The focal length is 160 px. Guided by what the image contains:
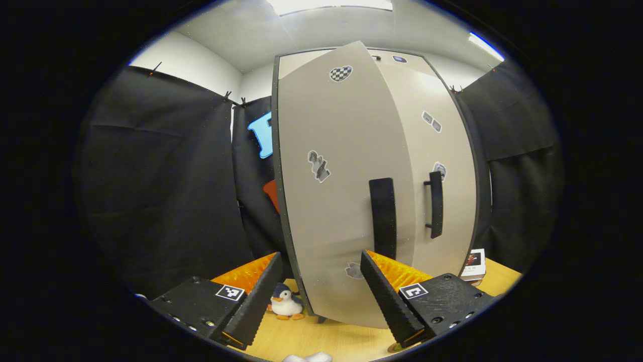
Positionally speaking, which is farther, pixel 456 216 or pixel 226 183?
pixel 226 183

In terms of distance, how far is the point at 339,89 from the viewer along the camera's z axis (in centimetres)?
29.6

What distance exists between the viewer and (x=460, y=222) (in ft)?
0.921

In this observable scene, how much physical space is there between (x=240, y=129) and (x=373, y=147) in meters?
1.125

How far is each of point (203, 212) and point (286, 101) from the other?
31.80 inches

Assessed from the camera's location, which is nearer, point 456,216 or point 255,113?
point 456,216

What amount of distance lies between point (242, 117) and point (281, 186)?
3.455ft

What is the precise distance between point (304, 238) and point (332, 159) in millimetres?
206

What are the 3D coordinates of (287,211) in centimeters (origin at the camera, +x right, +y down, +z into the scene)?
(-8.7, 7.1, 36.2)

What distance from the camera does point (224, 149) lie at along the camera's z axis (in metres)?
0.928

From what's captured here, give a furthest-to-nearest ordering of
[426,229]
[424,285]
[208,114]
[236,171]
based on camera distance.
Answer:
[236,171], [208,114], [426,229], [424,285]

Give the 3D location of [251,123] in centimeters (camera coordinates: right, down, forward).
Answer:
(-54.9, -51.4, 106.1)

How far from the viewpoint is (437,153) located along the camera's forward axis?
0.268 meters

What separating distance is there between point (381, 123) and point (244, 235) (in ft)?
3.712

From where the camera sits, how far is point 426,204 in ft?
0.869

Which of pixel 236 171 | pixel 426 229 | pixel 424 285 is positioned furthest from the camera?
pixel 236 171

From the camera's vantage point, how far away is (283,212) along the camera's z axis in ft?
1.206

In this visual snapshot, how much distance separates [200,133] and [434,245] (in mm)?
1190

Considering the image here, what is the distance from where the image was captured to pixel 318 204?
1.072 feet

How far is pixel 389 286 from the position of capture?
0.076 metres

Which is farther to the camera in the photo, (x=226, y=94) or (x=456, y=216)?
(x=226, y=94)

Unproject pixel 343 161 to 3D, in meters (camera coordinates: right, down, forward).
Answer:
(0.036, -0.048, 0.301)

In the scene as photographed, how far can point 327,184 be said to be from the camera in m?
0.317
